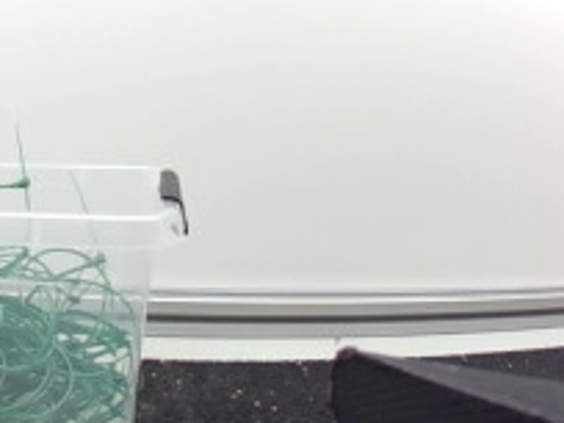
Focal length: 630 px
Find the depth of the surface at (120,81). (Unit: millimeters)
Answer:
That's 586 millimeters.
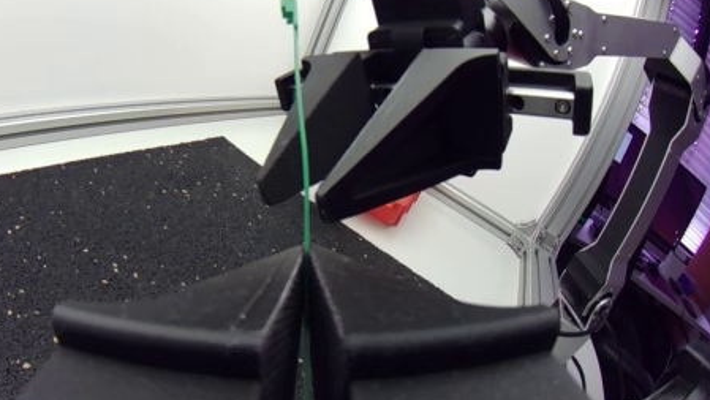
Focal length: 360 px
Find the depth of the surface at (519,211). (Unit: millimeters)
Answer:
That's 793 millimeters.
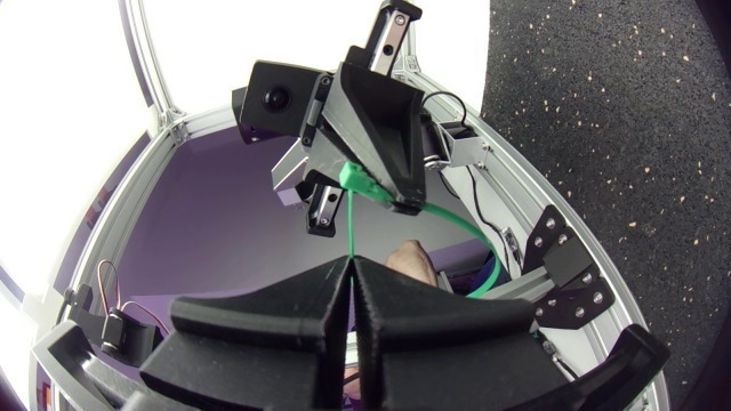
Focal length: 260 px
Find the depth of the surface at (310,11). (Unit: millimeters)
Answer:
That's 570 millimeters.
